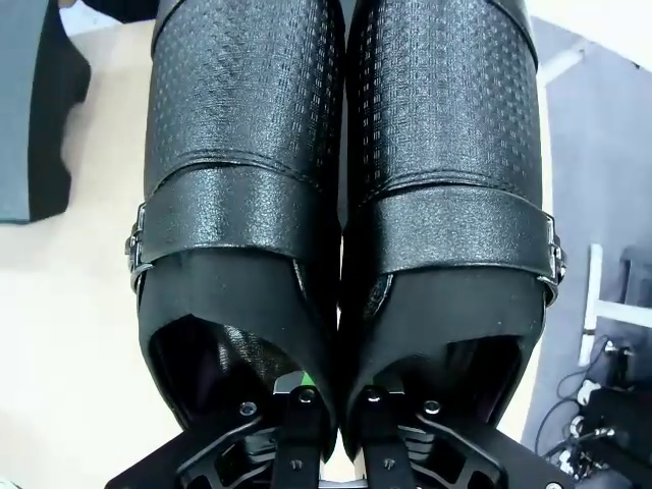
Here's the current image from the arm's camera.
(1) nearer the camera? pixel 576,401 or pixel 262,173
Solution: Of pixel 576,401 and pixel 262,173, the camera is closer to pixel 262,173.
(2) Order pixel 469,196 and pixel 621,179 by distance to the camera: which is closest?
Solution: Between pixel 469,196 and pixel 621,179, the one closer to the camera is pixel 469,196.
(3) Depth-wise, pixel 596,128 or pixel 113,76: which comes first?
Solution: In this photo, of pixel 596,128 and pixel 113,76, the one closer to the camera is pixel 113,76.
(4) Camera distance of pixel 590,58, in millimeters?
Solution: Pixel 590,58 appears at a camera distance of 1161 mm.
